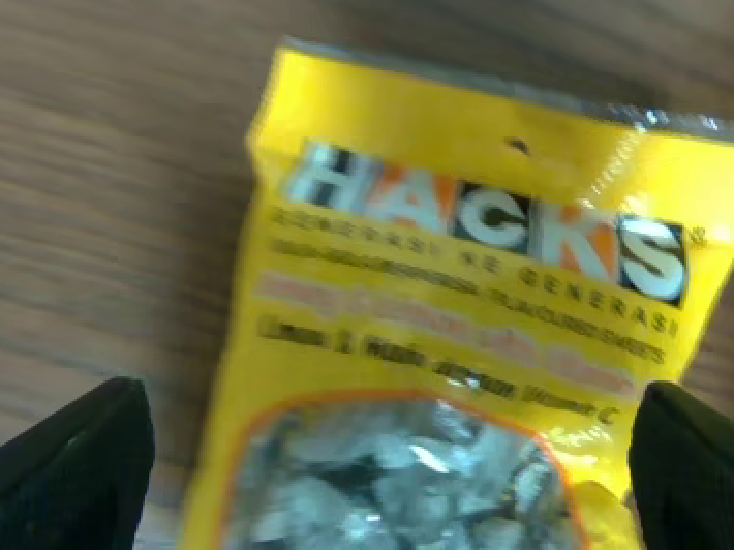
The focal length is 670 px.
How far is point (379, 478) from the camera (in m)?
0.131
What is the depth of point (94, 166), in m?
0.168
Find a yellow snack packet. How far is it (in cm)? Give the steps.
Location: (495, 226)
Edges: (237, 293), (683, 369)
Size in pixels = √((683 − 237)² + (369 − 293)²) = 452 px
True size ≈ 9.6 cm
Distance from the camera = focal length × true size ÷ size in pixels = 670 × 9.6 ÷ 452 = 14.2 cm
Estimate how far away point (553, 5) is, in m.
0.203
